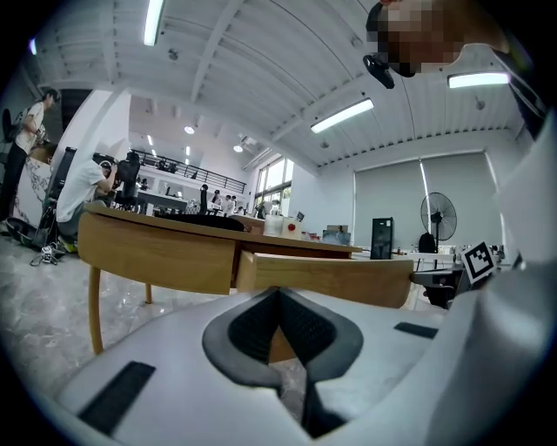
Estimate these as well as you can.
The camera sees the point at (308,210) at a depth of 433 cm.
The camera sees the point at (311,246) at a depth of 31 cm.
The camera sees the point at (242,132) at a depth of 263 cm.
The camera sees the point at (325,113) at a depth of 210 cm.
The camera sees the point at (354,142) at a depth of 270 cm.
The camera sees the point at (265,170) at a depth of 729 cm.
